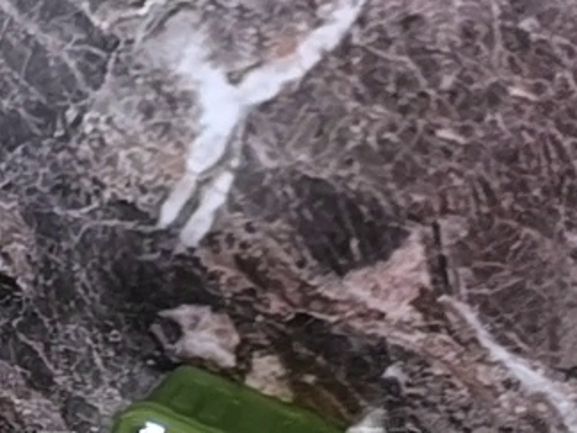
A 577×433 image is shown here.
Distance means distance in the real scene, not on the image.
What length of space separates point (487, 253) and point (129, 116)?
65 millimetres

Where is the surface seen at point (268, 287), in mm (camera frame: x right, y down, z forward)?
(-3, 12, 105)

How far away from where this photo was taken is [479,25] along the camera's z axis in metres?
0.09

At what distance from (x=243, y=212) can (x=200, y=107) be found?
19 mm

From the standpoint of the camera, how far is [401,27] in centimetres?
9.1

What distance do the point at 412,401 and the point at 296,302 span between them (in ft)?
0.09

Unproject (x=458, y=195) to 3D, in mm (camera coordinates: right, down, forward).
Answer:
(27, -3, 95)

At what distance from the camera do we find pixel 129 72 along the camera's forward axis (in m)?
0.10

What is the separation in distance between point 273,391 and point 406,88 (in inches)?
2.29

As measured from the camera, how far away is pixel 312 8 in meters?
0.09

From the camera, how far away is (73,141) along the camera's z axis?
0.351 feet

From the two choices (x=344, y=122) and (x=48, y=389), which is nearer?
(x=344, y=122)

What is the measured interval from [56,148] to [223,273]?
3.9cm

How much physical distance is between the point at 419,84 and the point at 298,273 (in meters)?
0.04

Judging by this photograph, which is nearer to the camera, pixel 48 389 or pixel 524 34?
pixel 524 34

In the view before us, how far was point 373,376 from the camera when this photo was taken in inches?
4.12

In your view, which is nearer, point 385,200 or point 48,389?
point 385,200

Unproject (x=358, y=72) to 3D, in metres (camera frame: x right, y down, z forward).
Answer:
(0.011, -0.022, 0.094)

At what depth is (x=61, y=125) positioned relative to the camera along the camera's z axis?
10.7 cm

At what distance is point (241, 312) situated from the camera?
0.11m

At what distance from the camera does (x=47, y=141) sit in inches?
4.26
